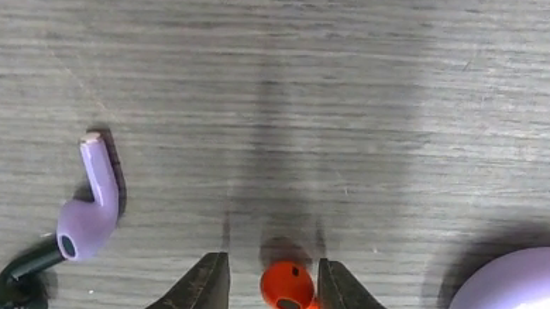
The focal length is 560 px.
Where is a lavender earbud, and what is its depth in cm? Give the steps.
Position in the image: (85, 229)
Edges: (76, 260), (108, 150)
Span in pixels = sqrt((108 - 76)**2 + (260 - 150)**2) = 115 px
Physical span ~ 2.9 cm
Depth = focal length * physical span / span in pixels = 560 * 2.9 / 115 = 14.1 cm
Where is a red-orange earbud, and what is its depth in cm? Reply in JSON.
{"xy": [288, 289], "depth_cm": 14.8}
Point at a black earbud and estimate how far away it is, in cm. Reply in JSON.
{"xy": [19, 299], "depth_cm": 15.5}
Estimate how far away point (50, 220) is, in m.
0.152
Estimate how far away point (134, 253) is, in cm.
15.7
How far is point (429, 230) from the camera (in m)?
0.151
